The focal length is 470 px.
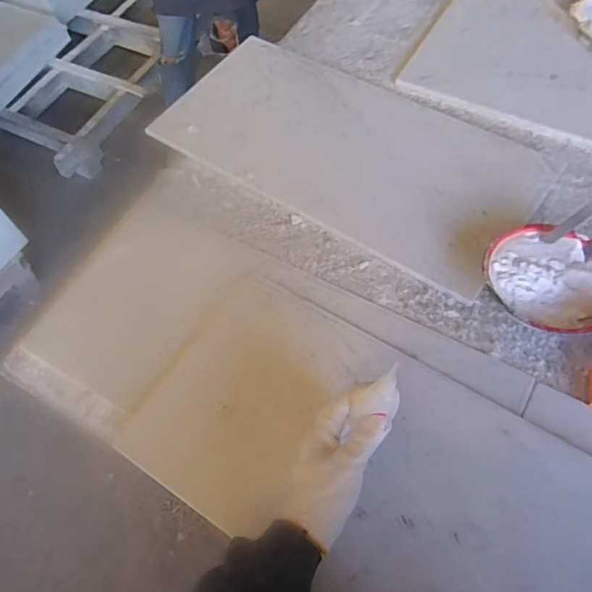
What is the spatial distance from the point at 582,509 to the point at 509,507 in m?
0.072

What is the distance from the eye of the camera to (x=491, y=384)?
602 millimetres

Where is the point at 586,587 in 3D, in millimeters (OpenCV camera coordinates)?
(290, 299, 481)

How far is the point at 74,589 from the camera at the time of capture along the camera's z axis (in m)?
1.102

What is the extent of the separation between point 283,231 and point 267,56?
15.45 inches

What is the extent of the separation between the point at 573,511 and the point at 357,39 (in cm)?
86.8

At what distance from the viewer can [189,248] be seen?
2.364ft

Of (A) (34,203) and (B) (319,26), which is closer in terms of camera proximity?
(B) (319,26)

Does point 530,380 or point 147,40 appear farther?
point 147,40

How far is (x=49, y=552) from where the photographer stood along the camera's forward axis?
1.135 m

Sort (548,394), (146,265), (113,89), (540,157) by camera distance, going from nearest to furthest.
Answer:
1. (548,394)
2. (146,265)
3. (540,157)
4. (113,89)

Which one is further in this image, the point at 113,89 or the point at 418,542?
the point at 113,89

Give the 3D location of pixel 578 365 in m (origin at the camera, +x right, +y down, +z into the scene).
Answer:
(0.353, 0.098, 0.647)

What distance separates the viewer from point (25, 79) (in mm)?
1808

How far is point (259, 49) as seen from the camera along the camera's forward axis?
957mm

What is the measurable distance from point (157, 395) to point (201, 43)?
4.534 feet

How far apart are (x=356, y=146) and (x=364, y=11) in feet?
1.264

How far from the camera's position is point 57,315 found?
2.102 ft

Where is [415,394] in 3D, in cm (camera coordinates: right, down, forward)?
(13.8, 12.4, 57.6)

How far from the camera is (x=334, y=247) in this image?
2.393 ft

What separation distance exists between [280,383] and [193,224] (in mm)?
311

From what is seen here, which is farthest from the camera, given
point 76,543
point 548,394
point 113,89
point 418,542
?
point 113,89

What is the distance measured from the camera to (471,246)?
0.728 m
